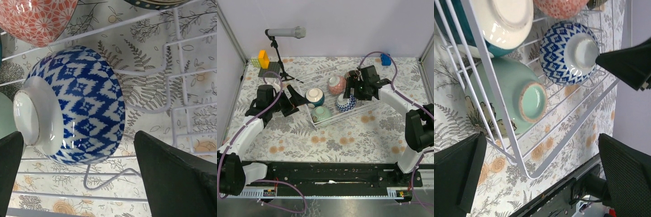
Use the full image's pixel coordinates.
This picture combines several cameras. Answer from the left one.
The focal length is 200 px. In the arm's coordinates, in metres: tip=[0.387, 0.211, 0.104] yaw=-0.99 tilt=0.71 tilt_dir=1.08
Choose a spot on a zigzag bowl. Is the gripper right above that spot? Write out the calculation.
Zigzag bowl: pixel (75, 104)
Spot straight below the gripper: (78, 134)
Offset right in the picture ≈ -0.001 m
Offset up in the picture ≈ 0.024 m
Picture right, in the arm's axes = (cos(yaw), sin(yaw)) = (cos(-0.99), sin(-0.99)) = (0.549, -0.836)
Picture up, in the arm's axes = (-sin(yaw), cos(yaw)) = (0.836, 0.549)
Move = offset right × picture right + offset up × picture up = -0.001 × (0.549, -0.836) + 0.024 × (0.836, 0.549) = (0.020, 0.014) m
New position = tip + move = (0.387, 0.211) + (0.020, 0.014) = (0.407, 0.225) m
Length of the move = √(0.020² + 0.014²) = 0.024 m
Lined up (within 0.02 m)? 0.024 ≥ 0.02, so no
